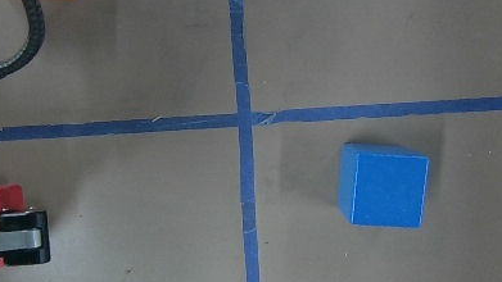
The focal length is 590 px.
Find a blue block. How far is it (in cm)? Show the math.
Location: (383, 180)
Edge pixels: (340, 183), (425, 189)
Apparent size = √((425 − 340)² + (189 − 183)²) = 85 px
True size ≈ 5.8 cm
Depth = focal length × true size / apparent size = 590 × 5.8 / 85 = 40.3 cm
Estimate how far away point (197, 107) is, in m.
0.429
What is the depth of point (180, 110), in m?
0.429
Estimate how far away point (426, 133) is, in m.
0.439
